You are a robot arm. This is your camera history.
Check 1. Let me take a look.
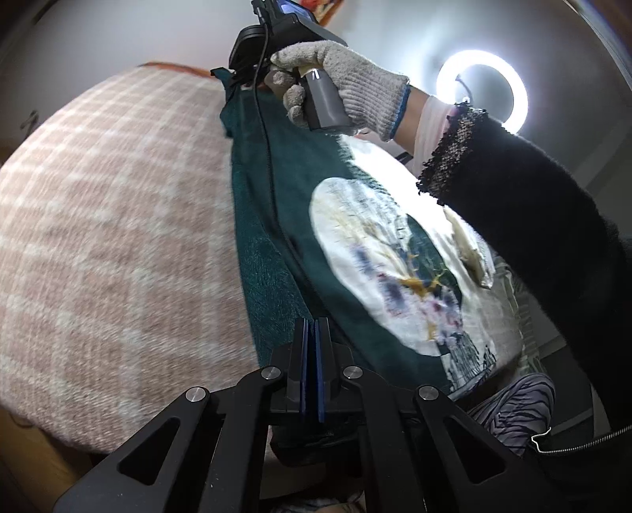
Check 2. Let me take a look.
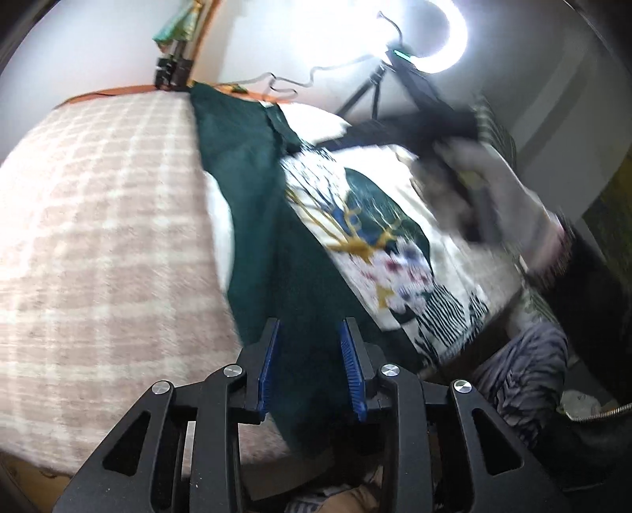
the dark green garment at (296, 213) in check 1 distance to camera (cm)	21.7
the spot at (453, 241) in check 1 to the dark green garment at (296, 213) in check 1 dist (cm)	39.9
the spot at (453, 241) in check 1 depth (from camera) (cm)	45.9
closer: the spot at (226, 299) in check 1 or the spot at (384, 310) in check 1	spot at (226, 299) in check 1
